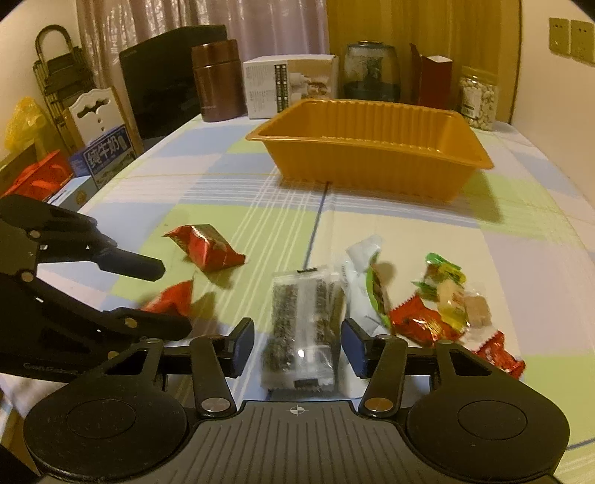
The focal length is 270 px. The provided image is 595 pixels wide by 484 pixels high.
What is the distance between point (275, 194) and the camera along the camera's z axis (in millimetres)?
316

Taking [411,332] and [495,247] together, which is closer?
[411,332]

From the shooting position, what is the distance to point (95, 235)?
15.3cm

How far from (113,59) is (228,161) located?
74.93 inches

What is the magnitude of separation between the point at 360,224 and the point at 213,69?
50.2cm

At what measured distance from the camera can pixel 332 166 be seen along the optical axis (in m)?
0.299

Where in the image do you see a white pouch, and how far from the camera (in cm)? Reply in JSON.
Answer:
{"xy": [363, 276], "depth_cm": 18.4}

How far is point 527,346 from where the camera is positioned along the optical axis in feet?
0.481

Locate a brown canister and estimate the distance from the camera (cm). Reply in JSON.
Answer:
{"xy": [218, 80], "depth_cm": 50.9}

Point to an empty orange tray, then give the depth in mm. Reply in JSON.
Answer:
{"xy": [369, 149], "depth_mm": 260}

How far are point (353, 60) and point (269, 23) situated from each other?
109.3cm

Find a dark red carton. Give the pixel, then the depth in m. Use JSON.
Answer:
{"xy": [432, 80], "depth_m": 0.430}

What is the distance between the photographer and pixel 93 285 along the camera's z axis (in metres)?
0.230

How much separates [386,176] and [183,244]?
220 mm

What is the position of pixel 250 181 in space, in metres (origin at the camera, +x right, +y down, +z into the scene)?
(-0.058, -0.098, 0.346)

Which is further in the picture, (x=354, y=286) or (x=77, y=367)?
(x=354, y=286)

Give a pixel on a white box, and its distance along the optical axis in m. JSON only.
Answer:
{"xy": [290, 86], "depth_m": 0.486}

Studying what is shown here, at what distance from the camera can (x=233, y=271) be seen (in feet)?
0.761

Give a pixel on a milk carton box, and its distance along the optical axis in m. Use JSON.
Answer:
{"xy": [106, 157], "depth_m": 0.715}

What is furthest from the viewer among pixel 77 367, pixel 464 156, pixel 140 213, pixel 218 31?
pixel 218 31

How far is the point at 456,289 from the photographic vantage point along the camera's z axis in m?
0.169

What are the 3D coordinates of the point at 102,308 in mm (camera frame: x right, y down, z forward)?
(-178, 46, 208)

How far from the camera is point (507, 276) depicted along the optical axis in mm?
197
